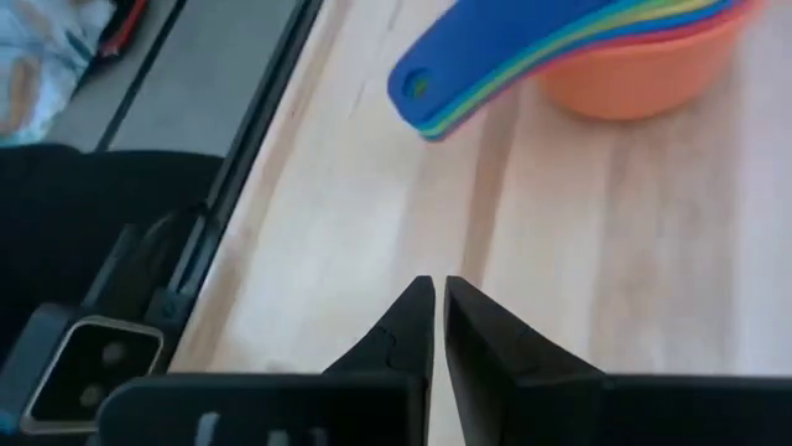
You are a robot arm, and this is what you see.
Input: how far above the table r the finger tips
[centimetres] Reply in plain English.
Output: To bring its tips level with the table, the hand must descend 5.5 cm.
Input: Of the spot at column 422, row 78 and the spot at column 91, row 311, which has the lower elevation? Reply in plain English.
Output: Of the spot at column 422, row 78 and the spot at column 91, row 311, the spot at column 91, row 311 is lower.
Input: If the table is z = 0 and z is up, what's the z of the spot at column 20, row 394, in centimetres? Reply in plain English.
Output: Relative to the table, the height of the spot at column 20, row 394 is 4.7 cm.
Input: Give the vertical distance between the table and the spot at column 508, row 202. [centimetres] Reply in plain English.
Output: Relative to the table, the height of the spot at column 508, row 202 is 0.0 cm.
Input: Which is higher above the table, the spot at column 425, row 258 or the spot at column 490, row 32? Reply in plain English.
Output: Of the spot at column 425, row 258 and the spot at column 490, row 32, the spot at column 490, row 32 is higher.
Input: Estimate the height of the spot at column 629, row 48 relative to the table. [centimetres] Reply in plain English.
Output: The spot at column 629, row 48 is 5.2 cm above the table.
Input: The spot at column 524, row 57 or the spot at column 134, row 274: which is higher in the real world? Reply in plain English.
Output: Of the spot at column 524, row 57 and the spot at column 134, row 274, the spot at column 524, row 57 is higher.
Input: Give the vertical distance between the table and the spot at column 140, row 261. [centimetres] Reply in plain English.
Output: Measured up from the table, the spot at column 140, row 261 is at 2.0 cm.
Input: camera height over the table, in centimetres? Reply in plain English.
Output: The camera is 16.2 cm above the table.
